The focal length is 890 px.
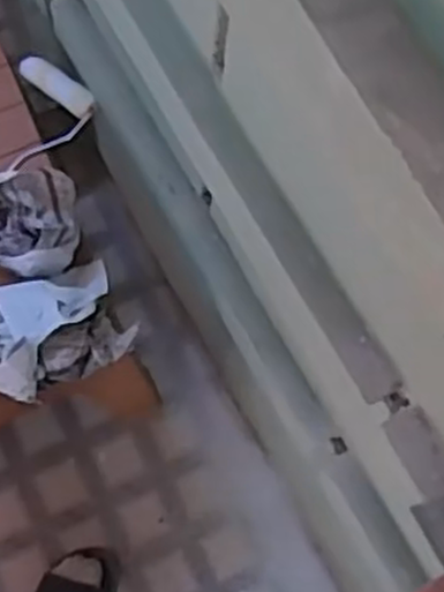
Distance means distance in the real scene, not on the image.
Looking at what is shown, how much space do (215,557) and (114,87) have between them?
79.2 centimetres

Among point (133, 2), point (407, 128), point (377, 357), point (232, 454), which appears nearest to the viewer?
point (407, 128)

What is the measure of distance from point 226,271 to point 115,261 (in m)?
0.610

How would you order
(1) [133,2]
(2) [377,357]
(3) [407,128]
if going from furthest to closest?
(1) [133,2] → (2) [377,357] → (3) [407,128]

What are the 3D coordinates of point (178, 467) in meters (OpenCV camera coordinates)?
(-0.074, 0.286, 1.478)

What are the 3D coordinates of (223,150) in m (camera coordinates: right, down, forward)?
(0.001, -0.116, 0.701)

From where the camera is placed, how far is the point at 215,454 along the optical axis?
1.488 m

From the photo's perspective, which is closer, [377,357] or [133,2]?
[377,357]

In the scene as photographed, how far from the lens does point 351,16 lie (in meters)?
0.408

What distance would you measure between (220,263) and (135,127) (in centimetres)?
18.8

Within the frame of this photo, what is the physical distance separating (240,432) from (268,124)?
0.896 metres

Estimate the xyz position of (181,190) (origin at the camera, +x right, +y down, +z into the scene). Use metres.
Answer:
(-0.046, -0.119, 0.999)

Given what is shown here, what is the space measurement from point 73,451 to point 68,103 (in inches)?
24.19

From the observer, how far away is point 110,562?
4.620 ft

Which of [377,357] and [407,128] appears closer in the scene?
[407,128]

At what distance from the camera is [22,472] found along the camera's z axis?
1.462 m

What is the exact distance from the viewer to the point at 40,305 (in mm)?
928

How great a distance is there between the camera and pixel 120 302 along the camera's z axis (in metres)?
1.549

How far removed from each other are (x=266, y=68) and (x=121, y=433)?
926 mm

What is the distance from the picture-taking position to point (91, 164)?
1511 mm

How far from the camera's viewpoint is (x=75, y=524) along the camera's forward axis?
1423 mm

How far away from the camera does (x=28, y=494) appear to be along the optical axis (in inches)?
57.09

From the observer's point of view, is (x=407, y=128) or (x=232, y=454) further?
(x=232, y=454)
